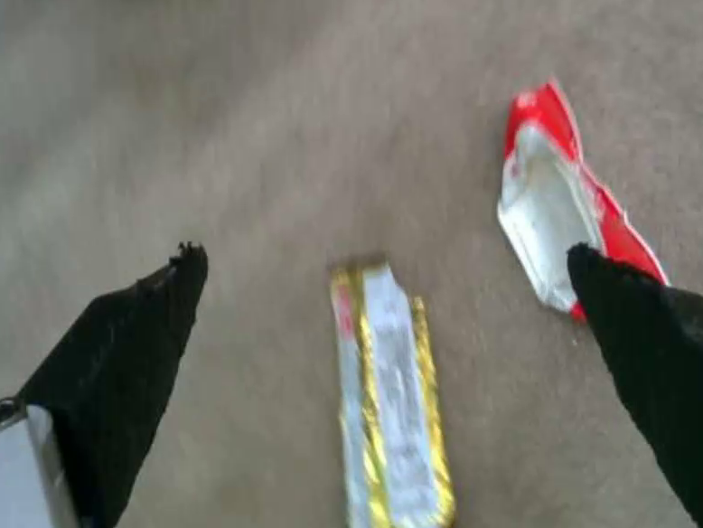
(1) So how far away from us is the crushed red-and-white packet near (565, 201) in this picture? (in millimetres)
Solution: Approximately 323mm
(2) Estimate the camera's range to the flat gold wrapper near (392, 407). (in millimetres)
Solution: Approximately 325mm
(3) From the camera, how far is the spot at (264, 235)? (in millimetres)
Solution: Approximately 389mm
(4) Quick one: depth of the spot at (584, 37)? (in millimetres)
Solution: Approximately 410mm
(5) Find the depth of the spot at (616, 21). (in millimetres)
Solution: Approximately 411mm
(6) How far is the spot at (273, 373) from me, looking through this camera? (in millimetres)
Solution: Approximately 358mm
